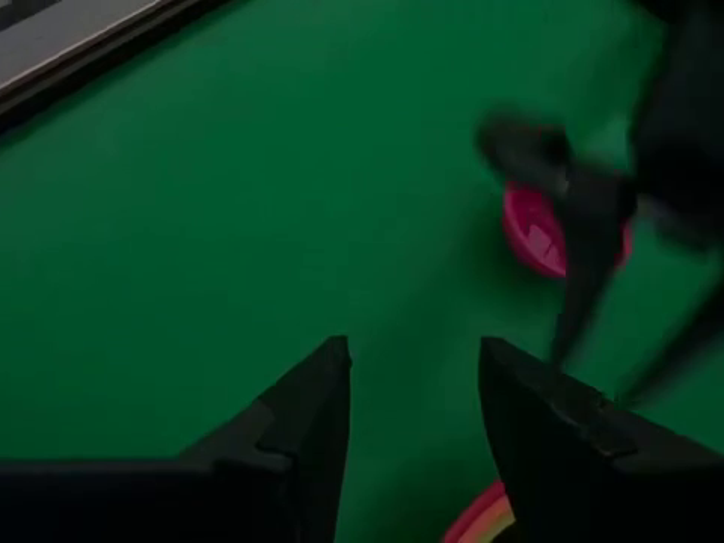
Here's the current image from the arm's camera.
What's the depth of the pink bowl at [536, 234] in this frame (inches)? From where the picture was taken, the pink bowl at [536, 234] is about 15.3 in away.
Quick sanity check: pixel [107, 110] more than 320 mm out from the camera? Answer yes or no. Yes
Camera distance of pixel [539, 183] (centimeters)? From the lens, pixel [539, 183] is about 21.1 cm away.
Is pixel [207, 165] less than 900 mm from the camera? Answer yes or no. Yes
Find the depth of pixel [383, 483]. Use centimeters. From the lens, pixel [383, 483] is about 34.4 cm away.
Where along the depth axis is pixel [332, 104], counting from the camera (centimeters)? Seen from the camera, pixel [332, 104] lies at a depth of 46.9 cm.
